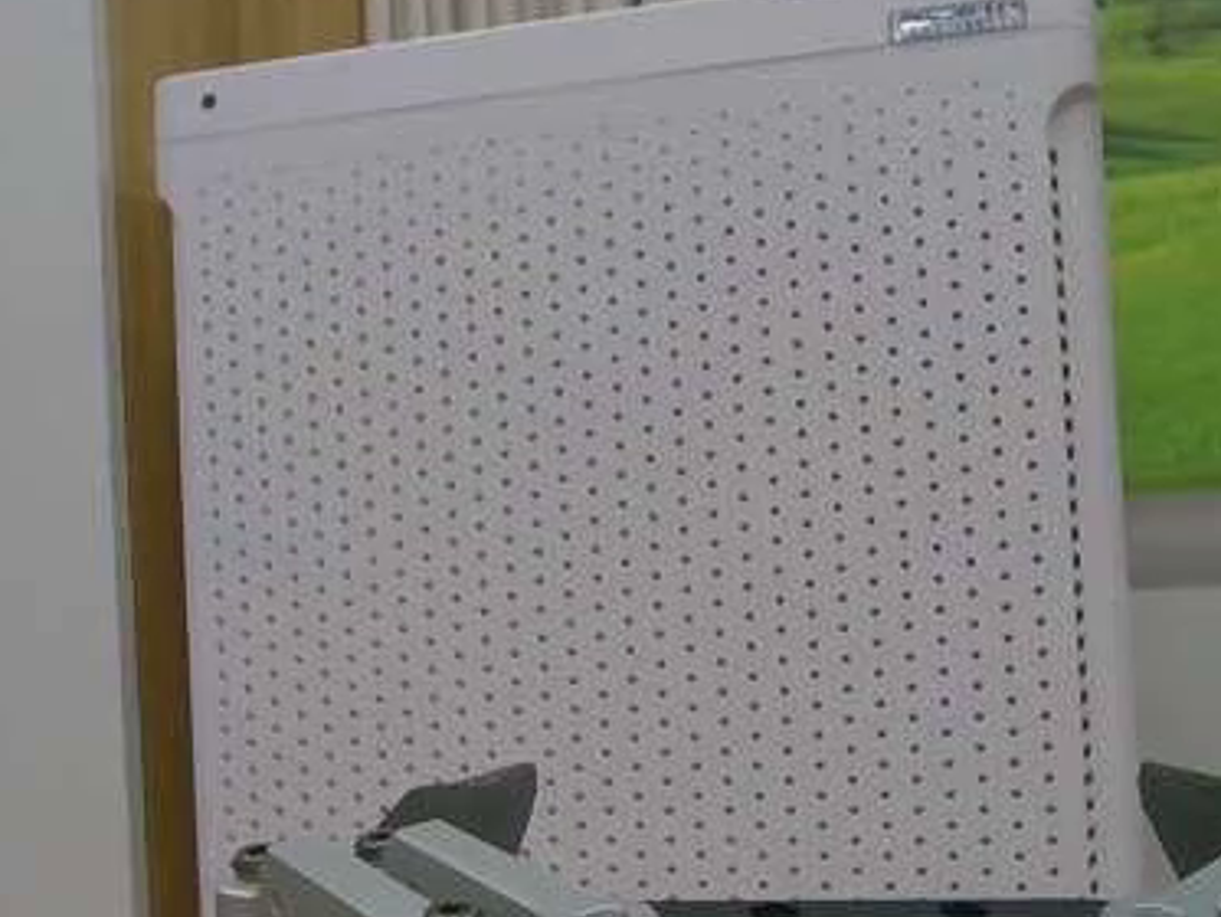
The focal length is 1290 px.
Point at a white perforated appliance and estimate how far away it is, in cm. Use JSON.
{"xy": [649, 394], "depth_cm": 69.8}
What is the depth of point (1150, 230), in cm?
112.9
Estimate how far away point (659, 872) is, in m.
0.693
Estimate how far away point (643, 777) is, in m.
0.697
